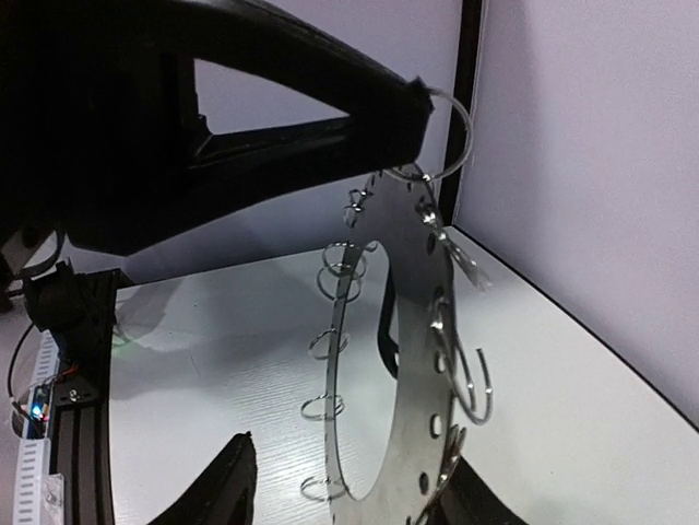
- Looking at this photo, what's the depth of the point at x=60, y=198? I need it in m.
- 0.063 m
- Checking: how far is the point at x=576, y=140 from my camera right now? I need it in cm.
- 51.0 cm
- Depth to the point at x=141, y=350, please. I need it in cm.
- 45.9 cm
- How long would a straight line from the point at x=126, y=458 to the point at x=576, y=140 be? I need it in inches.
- 30.2 in
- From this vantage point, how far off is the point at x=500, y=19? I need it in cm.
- 57.4 cm
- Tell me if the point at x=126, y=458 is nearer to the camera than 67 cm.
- Yep
